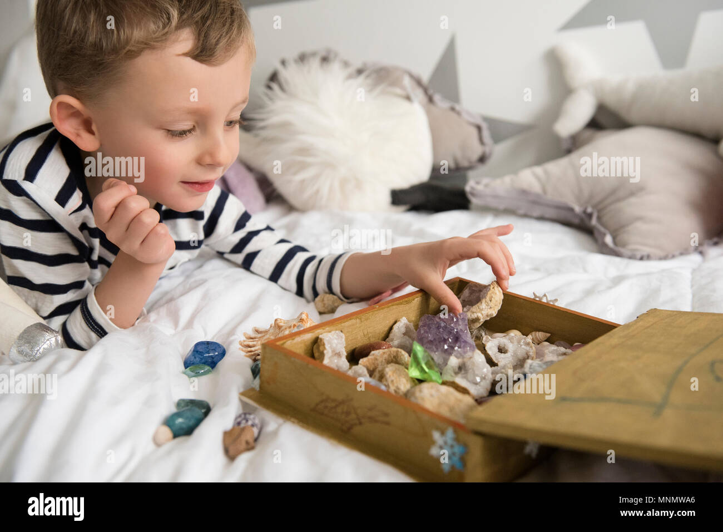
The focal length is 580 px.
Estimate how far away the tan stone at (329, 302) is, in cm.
92.4
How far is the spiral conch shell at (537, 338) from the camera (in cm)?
73.4
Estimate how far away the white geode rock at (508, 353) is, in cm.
67.7
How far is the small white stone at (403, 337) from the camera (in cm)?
73.3
